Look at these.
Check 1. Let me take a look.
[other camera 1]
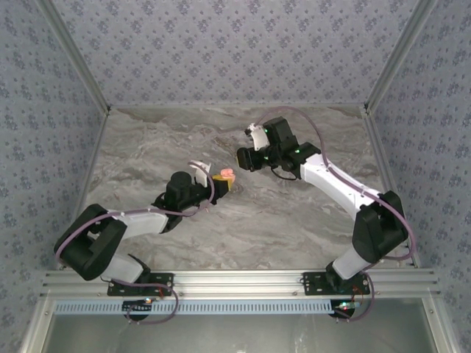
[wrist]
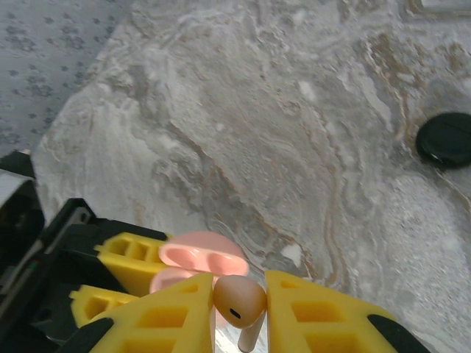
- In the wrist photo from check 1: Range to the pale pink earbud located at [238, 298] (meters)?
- 0.083 metres
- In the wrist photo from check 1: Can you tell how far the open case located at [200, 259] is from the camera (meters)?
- 0.152 metres
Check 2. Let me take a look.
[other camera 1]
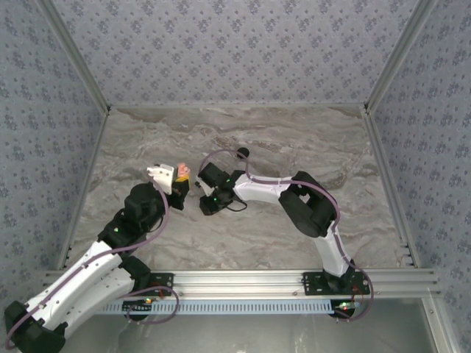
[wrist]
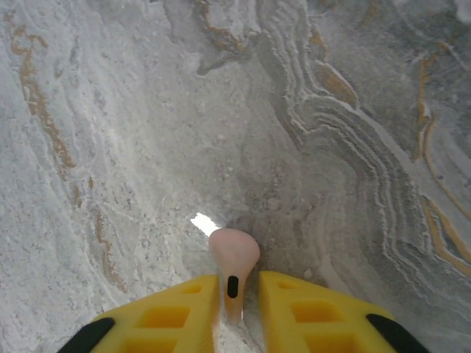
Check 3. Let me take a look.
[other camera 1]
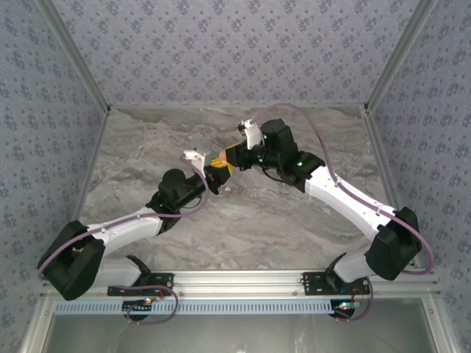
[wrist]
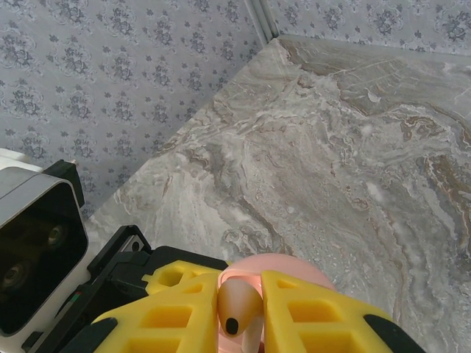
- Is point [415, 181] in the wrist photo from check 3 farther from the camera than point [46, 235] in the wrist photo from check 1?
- yes
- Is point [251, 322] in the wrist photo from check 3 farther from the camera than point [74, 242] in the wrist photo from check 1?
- no
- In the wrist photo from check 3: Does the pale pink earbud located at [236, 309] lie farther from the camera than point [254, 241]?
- no
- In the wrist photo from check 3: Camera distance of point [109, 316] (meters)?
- 0.066 metres
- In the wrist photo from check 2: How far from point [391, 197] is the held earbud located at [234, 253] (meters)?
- 0.047 metres
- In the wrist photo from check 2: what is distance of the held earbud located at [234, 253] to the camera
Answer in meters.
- 0.085 metres
